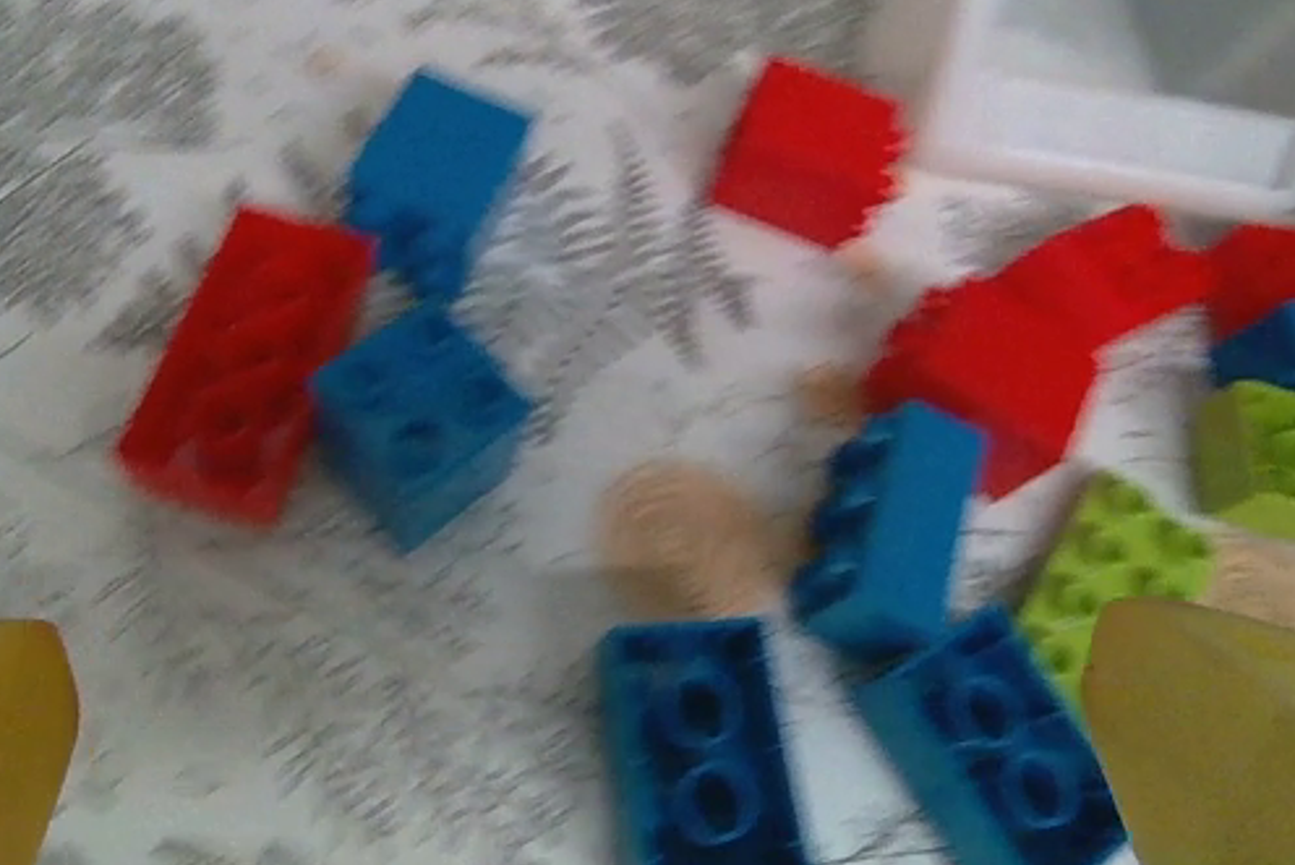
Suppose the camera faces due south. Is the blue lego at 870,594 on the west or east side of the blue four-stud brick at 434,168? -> west
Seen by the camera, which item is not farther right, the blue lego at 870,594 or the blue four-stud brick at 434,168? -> the blue four-stud brick
